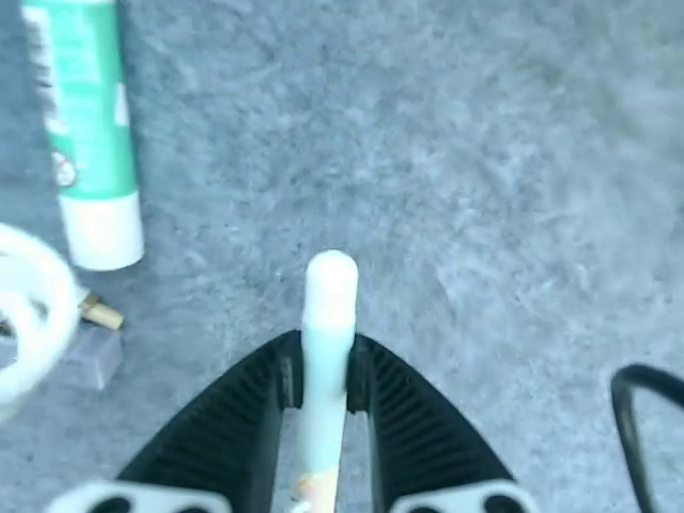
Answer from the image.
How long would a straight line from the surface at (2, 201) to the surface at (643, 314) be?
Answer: Somewhere around 8.3 in.
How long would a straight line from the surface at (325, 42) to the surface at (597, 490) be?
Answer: Somewhere around 8.1 in.
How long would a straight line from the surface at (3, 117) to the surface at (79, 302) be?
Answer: Somewhere around 2.3 in.
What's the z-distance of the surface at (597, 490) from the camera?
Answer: Around 8.0 in.
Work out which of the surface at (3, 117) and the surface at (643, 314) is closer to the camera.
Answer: The surface at (3, 117) is closest.
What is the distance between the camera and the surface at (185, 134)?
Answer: About 5.4 in from the camera.
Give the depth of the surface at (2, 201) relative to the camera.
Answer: Around 5.9 in.
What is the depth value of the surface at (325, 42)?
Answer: 4.9 in.
